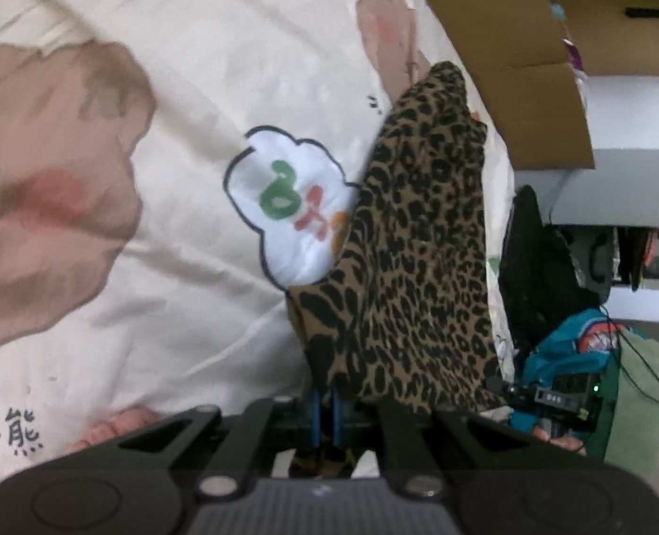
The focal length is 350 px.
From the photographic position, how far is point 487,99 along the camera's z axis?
555 mm

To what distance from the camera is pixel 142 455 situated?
0.203ft

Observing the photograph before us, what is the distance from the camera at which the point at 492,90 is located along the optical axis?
1.767 ft

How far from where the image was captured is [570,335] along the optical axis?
2.334 ft

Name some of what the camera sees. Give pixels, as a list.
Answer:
- leopard-print brown-and-black fabric garment (419, 260)

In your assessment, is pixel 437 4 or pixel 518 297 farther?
pixel 518 297

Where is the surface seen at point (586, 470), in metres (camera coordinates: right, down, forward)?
(0.054, 0.041, 0.049)

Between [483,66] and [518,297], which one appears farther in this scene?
[518,297]

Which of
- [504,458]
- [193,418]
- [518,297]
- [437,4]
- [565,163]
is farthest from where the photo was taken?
[518,297]

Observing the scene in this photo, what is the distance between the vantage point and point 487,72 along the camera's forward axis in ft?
1.70

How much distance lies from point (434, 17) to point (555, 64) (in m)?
0.23

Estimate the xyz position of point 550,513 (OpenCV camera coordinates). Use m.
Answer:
(0.038, 0.041, 0.040)

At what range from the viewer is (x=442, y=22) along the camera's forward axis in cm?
49.6

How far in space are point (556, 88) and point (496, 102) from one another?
0.403 ft

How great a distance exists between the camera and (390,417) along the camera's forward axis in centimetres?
8.9

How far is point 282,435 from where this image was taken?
95 millimetres

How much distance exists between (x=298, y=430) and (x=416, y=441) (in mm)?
38

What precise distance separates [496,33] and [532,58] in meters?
0.08
